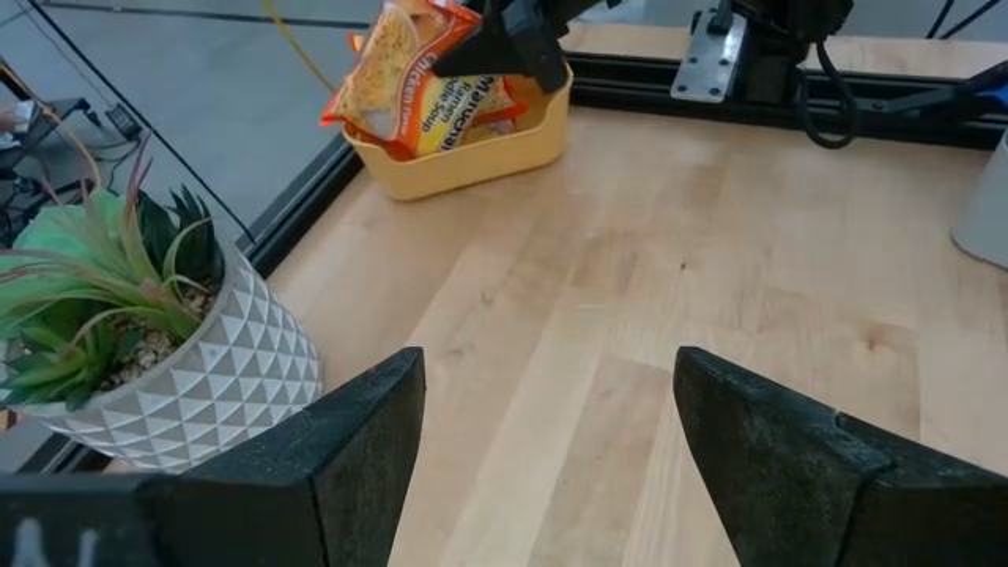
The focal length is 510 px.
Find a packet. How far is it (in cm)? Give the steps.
Location: (411, 111)
Endpoints: (361, 57), (518, 114)
Size in the image = √((518 − 361)² + (114 − 57)²) = 167 px
Actual size ≈ 14.6 cm
Distance = focal length × actual size ÷ size in the image = 510 × 14.6 ÷ 167 = 44.6 cm
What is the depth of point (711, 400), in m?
0.090
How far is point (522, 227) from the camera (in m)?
0.441
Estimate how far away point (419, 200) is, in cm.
48.3
